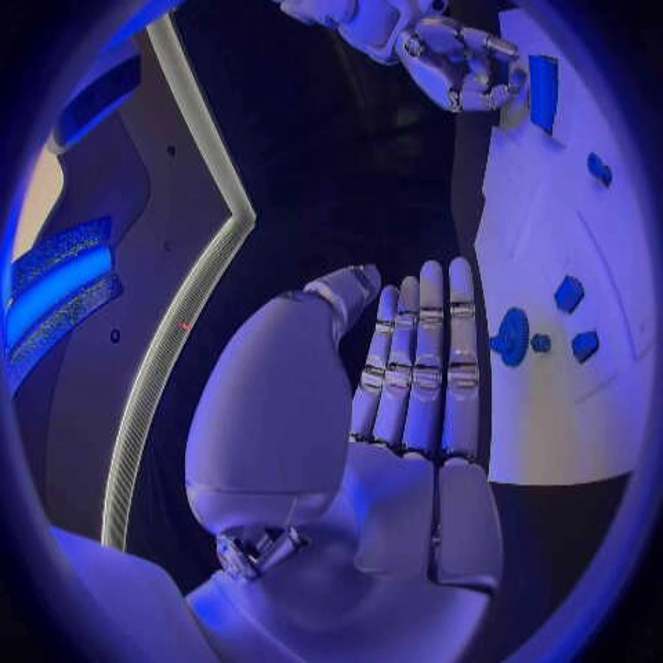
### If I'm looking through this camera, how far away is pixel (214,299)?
roughly 53.8 inches

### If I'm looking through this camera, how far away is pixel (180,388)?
roughly 47.0 inches

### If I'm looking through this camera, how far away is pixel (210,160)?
roughly 44.2 inches

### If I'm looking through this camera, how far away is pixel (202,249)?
roughly 50.7 inches

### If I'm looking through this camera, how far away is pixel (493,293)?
roughly 9.0 inches

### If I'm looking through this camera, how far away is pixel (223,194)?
roughly 51.1 inches

